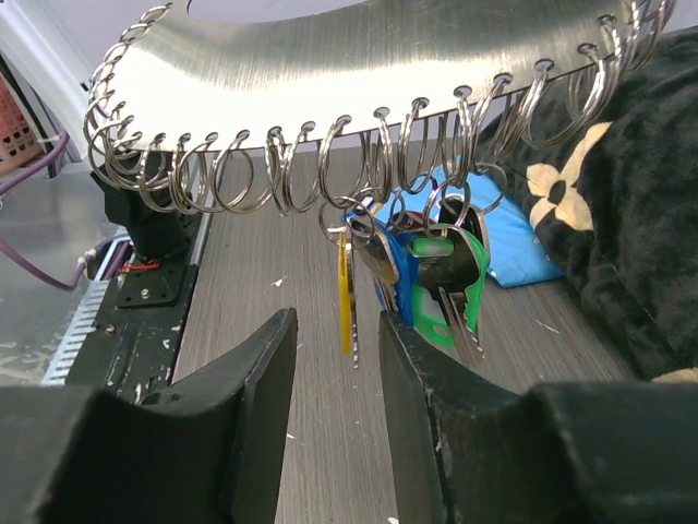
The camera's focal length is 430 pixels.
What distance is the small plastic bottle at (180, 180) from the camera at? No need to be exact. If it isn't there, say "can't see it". can't see it
Quick one: depth of the keys at (421, 281)? No need to be exact. If it isn't there, say "can't see it". 13cm.
Straight-line distance, the surface at (533, 157) to the surface at (585, 70)? No need to be exact. 46cm.
Which is nearer to the camera, would you say: the surface at (280, 30) or the surface at (370, 362)? The surface at (280, 30).
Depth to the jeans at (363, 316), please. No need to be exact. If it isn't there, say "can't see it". can't see it
